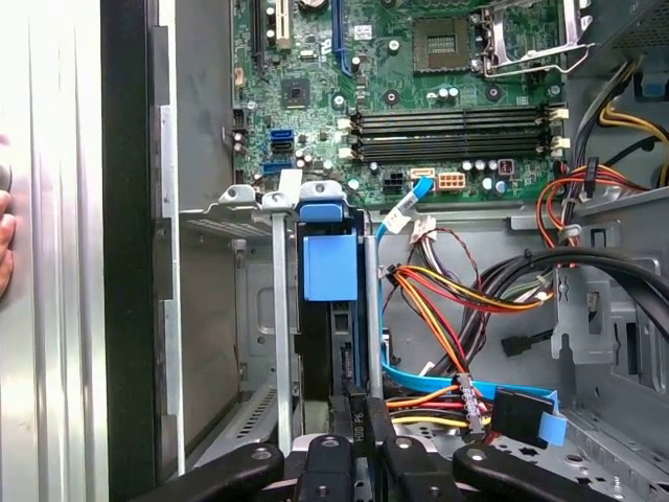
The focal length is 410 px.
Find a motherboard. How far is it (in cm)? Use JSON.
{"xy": [368, 94], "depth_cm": 30.9}
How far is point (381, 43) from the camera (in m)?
0.309
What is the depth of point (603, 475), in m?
0.200
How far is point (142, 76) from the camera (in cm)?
15.6
